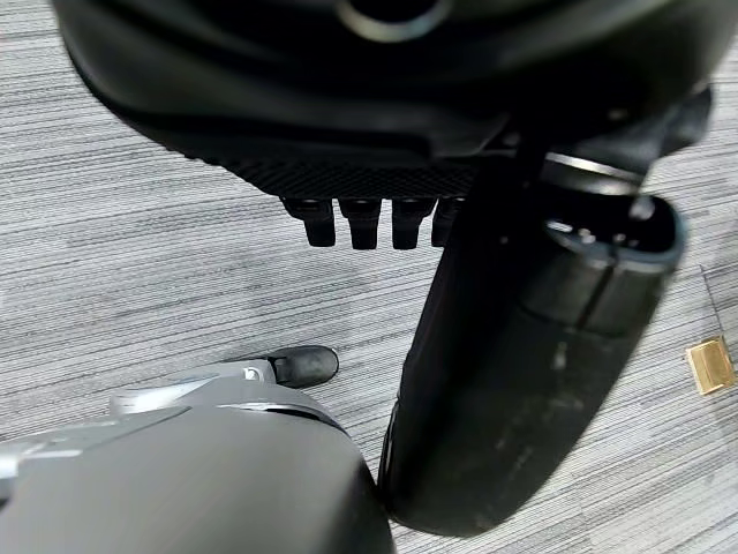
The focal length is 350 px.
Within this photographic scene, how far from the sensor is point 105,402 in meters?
0.51

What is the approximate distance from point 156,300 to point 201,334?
0.281ft

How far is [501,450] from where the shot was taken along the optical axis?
2.21 inches

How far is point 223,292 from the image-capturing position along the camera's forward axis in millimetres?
566

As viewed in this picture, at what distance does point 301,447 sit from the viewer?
0.348 feet

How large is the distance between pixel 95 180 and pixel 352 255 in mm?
421

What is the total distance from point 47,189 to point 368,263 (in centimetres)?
51.1

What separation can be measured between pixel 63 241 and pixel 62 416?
258 millimetres

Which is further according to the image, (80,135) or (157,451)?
(80,135)

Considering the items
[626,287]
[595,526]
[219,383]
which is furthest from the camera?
[595,526]

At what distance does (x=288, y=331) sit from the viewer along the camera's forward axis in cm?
58.0

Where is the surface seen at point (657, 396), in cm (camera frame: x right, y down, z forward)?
(55.5, 21.9, 72.5)

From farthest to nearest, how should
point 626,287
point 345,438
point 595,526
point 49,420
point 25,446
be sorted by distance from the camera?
point 595,526
point 49,420
point 345,438
point 25,446
point 626,287

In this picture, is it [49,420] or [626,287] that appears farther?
[49,420]

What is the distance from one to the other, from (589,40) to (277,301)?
1.915 ft

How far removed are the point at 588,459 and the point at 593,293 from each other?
78.9 centimetres

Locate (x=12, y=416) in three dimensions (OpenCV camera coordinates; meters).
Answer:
(-0.532, 0.177, 0.481)

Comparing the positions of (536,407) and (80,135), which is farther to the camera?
(80,135)

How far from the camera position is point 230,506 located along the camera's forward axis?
68 mm

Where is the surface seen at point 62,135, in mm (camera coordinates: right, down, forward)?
(-518, -246, 548)

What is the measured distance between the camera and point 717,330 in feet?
2.59

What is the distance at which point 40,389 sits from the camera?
1.627 feet

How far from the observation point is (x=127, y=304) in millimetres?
535
